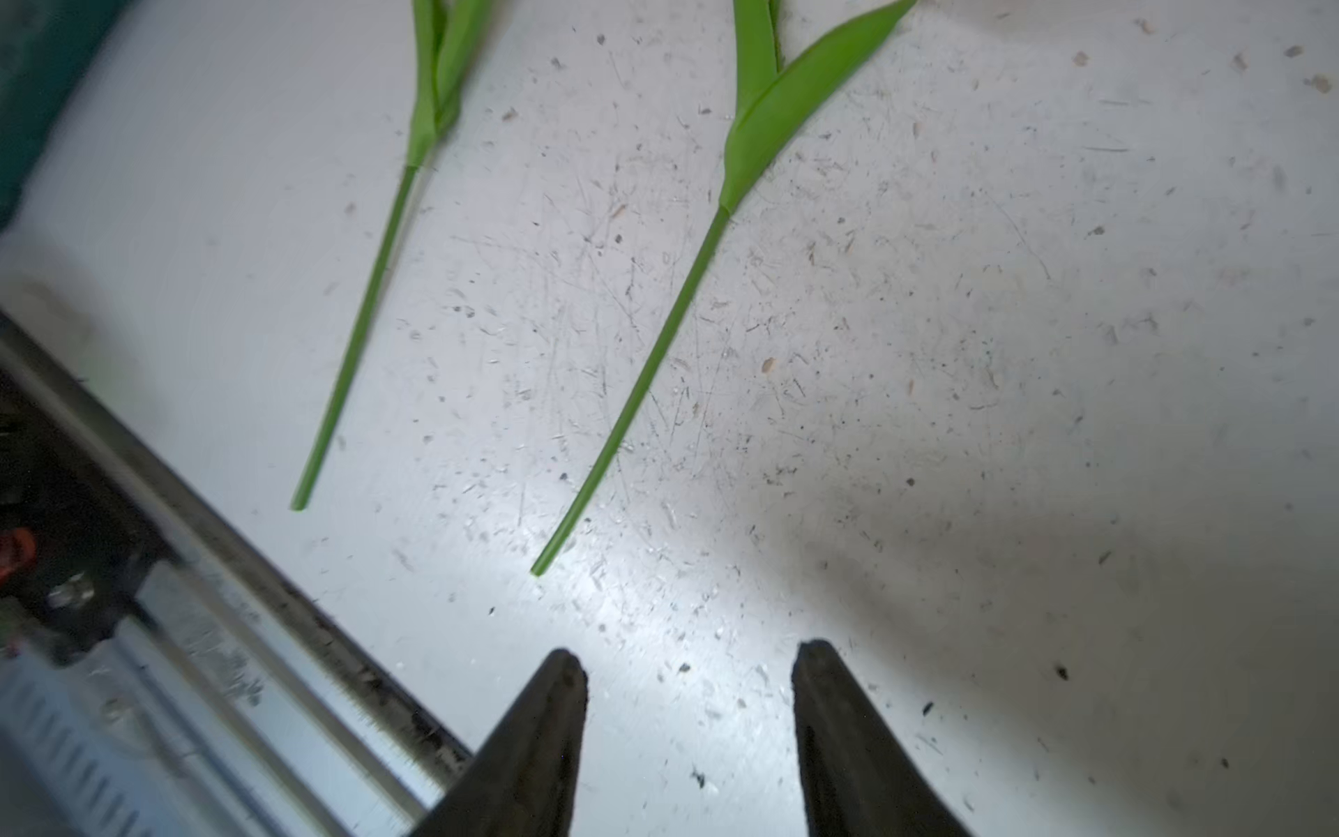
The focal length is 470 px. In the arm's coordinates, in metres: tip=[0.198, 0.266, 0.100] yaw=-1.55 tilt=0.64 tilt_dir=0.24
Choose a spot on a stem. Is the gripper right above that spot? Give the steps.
Stem: at (722, 216)
Where the gripper would land: (721, 584)
Offset right in the image ≈ 0.002 m
Offset up in the image ≈ 0.144 m
Image right, in the arm's axes = (cos(yaw), sin(yaw)) = (cos(-1.55), sin(-1.55)) = (0.021, -1.000)
Image up, in the arm's axes = (-sin(yaw), cos(yaw)) = (1.000, 0.021)
Move = offset right * image right + offset up * image up = 0.002 * (0.021, -1.000) + 0.144 * (1.000, 0.021) = (0.144, 0.001) m
New position = tip + move = (0.198, 0.266) + (0.144, 0.001) = (0.342, 0.267) m
Distance to move = sqrt(0.144^2 + 0.001^2) = 0.144 m
Lined up (within 0.02 m)? 0.144 >= 0.02, so no
